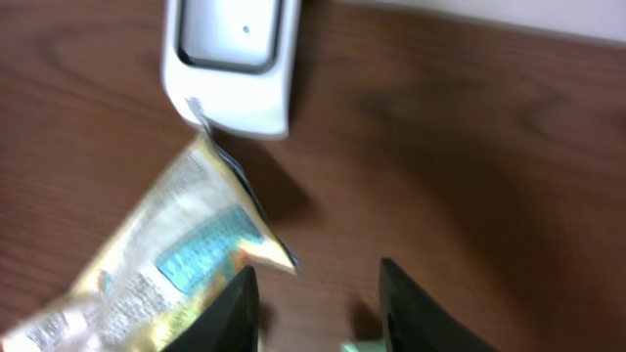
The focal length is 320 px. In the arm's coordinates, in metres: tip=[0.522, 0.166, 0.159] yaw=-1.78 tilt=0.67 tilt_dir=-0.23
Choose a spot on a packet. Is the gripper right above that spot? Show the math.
Packet: at (179, 248)
Going straight down, the gripper lands at: (306, 267)
Offset right in the picture ≈ -0.074 m
Offset up in the picture ≈ 0.012 m
Picture right, in the arm's axes = (cos(yaw), sin(yaw)) = (cos(-1.78), sin(-1.78)) = (-0.208, -0.978)
Picture up, in the arm's axes = (-sin(yaw), cos(yaw)) = (0.978, -0.208)
Move = offset right × picture right + offset up × picture up = -0.074 × (-0.208, -0.978) + 0.012 × (0.978, -0.208) = (0.027, 0.070) m
New position = tip + move = (0.522, 0.166) + (0.027, 0.070) = (0.549, 0.236) m
Length of the move = √(0.027² + 0.070²) = 0.075 m
Lined up (within 0.02 m)? 0.075 ≥ 0.02, so no
